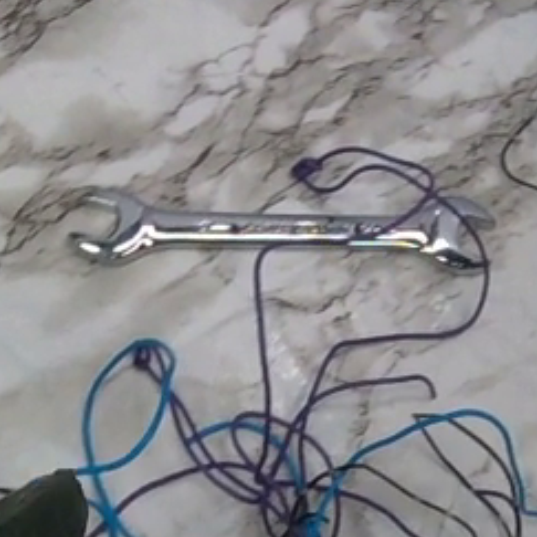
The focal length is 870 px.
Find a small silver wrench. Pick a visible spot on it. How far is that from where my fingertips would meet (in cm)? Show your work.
Where the fingertips would meet: at (328, 502), depth: about 14.9 cm
Small silver wrench: at (432, 233), depth: about 31.7 cm
Forward = object depth - fingertip depth = 31.7 - 14.9 = 16.8 cm
Right of the fingertips: about 3.1 cm
Down from the fingertips: about -7.7 cm
Straight-line distance = sqrt(forward^2 + right^2 + down^2) = sqrt(16.8^2 + 3.1^2 + (-7.7)^2) = 18.7 cm
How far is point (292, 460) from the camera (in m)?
0.284
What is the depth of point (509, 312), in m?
0.323
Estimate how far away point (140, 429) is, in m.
0.272
